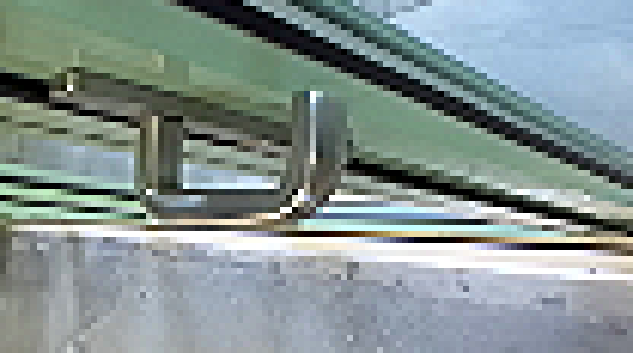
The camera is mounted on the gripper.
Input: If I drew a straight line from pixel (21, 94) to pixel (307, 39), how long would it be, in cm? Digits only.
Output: 14.2
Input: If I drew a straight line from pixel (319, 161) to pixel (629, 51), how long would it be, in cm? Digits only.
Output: 112.6
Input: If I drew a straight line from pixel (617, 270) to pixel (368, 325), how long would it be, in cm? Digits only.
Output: 62.4
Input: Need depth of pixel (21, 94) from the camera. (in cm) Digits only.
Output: 26.7
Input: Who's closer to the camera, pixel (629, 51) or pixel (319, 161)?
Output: pixel (319, 161)
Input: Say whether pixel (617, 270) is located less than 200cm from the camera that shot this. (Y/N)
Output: Y
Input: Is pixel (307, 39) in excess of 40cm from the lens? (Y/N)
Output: N
